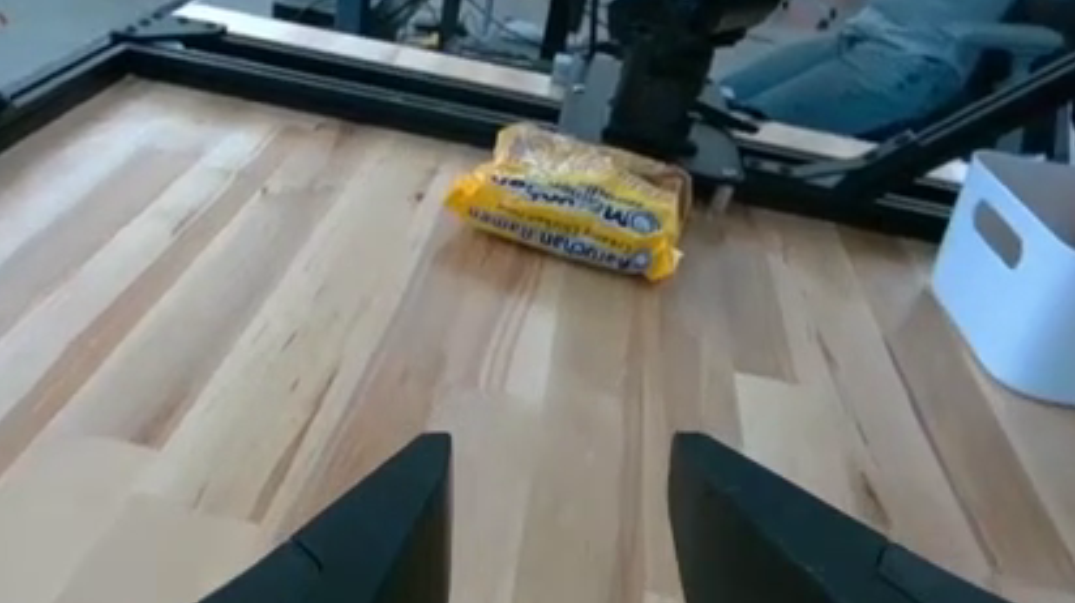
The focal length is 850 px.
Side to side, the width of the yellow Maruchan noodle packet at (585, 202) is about 4.6 inches.
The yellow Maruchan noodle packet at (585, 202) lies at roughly 18.0 inches from the camera.
